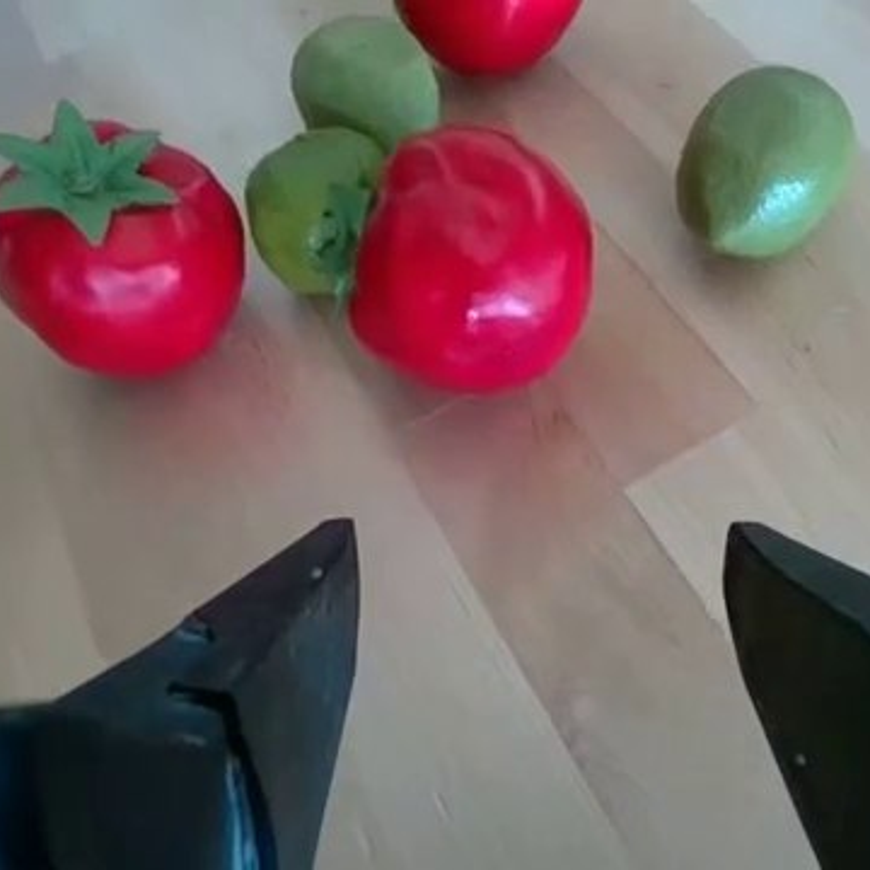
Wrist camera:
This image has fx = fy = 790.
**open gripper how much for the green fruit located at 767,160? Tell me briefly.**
The green fruit located at 767,160: about 1.8 in.

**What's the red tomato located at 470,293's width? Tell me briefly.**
Close to 2.3 in.

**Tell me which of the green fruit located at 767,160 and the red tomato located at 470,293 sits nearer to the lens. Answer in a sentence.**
The red tomato is closest.

